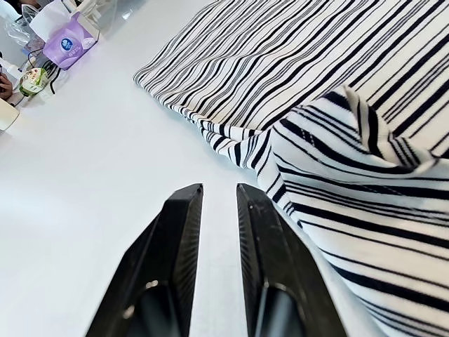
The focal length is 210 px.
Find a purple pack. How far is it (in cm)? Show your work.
Location: (71, 42)
Edge pixels: (51, 60), (90, 23)
Apparent size = √((90 - 51)² + (60 - 23)²) = 54 px
Physical size ≈ 12.9 cm
Distance from the camera = focal length × physical size / apparent size = 210 × 12.9 / 54 = 50.2 cm
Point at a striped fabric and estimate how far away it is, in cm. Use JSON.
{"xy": [367, 168], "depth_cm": 8.9}
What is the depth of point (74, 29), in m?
0.488
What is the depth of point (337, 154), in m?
0.093
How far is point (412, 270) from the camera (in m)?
0.074
